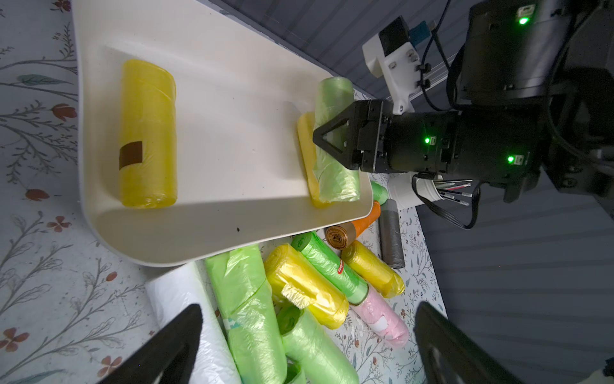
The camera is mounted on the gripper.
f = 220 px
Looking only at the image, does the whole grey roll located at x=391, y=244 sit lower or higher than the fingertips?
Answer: Higher
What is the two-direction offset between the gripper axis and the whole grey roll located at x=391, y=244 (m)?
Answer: Right by 0.185 m, down by 0.220 m
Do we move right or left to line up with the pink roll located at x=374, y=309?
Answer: Right
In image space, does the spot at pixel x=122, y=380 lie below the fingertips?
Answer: Yes
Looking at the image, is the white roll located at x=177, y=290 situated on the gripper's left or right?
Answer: Left
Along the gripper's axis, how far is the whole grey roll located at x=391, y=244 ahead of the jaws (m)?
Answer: Roughly 0.308 m
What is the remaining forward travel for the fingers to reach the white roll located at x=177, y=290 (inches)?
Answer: Roughly 2.5 in
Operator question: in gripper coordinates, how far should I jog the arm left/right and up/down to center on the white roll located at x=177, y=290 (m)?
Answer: Left by 0.108 m, down by 0.062 m
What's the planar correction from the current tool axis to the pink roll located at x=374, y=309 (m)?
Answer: Right by 0.109 m, down by 0.227 m
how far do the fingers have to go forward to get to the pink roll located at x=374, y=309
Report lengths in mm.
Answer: Roughly 166 mm
